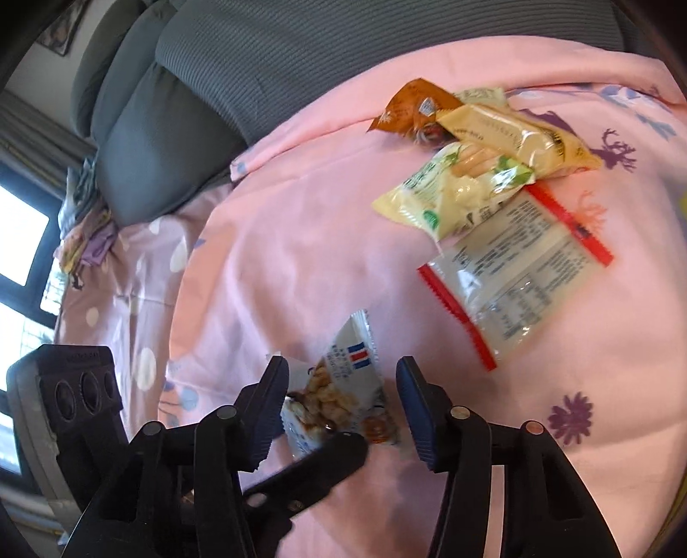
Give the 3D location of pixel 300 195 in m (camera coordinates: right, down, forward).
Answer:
(-0.043, -0.103, 0.263)

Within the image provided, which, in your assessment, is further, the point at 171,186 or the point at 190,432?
the point at 171,186

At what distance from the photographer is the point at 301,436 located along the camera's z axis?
0.11m

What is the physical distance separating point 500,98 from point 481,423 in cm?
25.7

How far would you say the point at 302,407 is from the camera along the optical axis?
0.366 ft

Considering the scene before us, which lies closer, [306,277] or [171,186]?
[306,277]

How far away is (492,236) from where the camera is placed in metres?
0.13

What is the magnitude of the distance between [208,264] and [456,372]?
29.8 centimetres

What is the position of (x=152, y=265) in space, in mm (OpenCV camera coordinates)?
(-414, -61, 469)

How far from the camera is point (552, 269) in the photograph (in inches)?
3.98

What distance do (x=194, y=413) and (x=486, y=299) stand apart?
0.909ft

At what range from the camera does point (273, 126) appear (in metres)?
0.34

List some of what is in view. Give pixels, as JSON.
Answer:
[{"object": "window", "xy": [22, 235]}]

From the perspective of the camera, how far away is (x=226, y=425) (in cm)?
7.0

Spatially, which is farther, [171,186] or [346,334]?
[171,186]

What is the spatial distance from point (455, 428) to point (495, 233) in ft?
0.35

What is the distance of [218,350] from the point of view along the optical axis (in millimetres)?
238

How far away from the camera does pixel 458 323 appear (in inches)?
5.15
